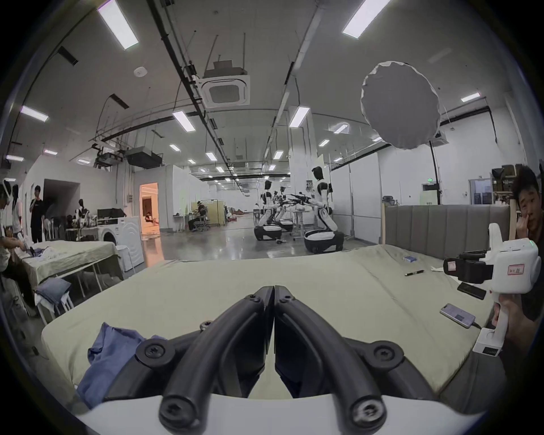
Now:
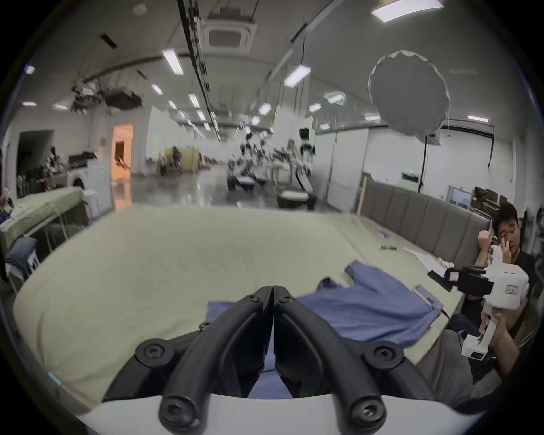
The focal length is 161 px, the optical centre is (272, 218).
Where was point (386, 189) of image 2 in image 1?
[404, 210]
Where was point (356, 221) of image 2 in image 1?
[381, 251]
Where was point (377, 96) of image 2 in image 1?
[372, 119]
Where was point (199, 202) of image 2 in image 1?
[230, 254]
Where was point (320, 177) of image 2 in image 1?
[343, 212]
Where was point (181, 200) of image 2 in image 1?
[212, 253]
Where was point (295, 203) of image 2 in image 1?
[323, 245]
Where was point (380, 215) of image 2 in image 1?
[404, 238]
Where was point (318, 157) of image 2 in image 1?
[337, 192]
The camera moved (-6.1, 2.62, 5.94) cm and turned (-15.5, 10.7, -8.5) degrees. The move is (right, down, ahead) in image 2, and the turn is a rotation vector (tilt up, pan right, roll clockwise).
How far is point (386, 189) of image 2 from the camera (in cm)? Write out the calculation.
In image 1: (404, 210)
Lens distortion: too large to triangulate
Estimated depth ≈ 107.6 cm
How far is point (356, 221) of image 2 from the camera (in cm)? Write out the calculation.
In image 1: (381, 251)
Lens distortion: too large to triangulate
Estimated depth ≈ 108.0 cm
